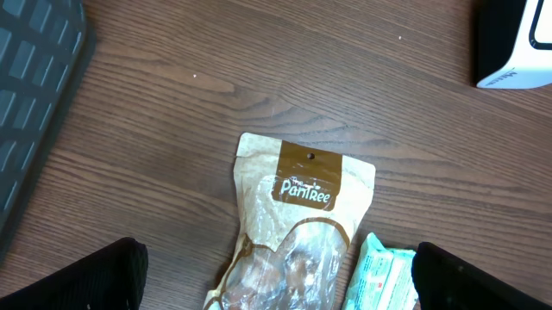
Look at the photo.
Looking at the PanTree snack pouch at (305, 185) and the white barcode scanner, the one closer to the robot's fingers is the PanTree snack pouch.
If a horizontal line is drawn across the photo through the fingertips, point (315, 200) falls above it.
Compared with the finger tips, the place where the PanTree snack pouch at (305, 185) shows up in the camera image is higher.
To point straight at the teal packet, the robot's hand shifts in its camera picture down.
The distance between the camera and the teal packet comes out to 289 millimeters.
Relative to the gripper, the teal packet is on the right.
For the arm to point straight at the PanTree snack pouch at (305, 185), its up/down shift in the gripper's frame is 80 millimeters down.
